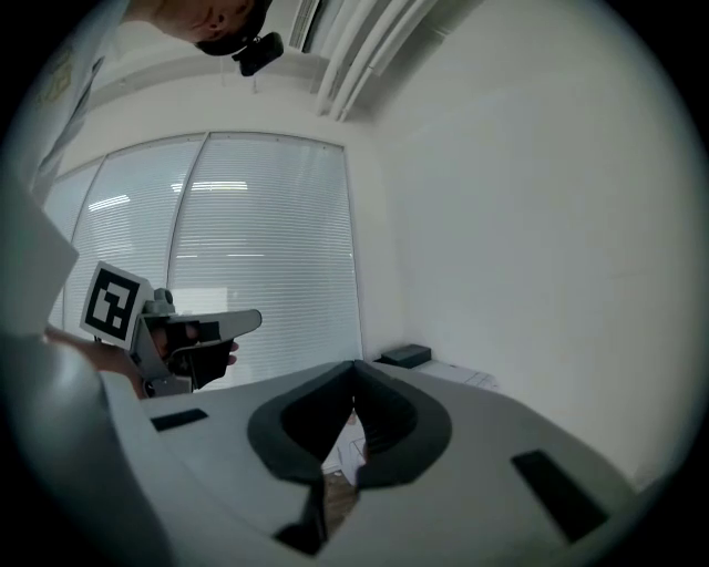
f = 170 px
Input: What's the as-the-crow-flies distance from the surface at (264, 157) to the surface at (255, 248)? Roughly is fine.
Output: Approx. 687 mm.
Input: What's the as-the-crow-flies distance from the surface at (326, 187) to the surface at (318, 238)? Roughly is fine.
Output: Approx. 403 mm.
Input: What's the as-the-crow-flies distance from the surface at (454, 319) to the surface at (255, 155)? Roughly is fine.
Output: Approx. 1586 mm.
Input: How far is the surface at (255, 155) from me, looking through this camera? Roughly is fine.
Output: Approx. 896 mm.
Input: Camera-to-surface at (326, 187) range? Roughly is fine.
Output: Approx. 1072 mm.
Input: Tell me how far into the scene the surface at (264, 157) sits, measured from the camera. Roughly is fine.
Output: Approx. 919 mm.
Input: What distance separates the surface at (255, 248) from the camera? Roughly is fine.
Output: Approx. 838 mm.
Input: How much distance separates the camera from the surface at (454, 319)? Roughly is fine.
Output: Approx. 720 mm.
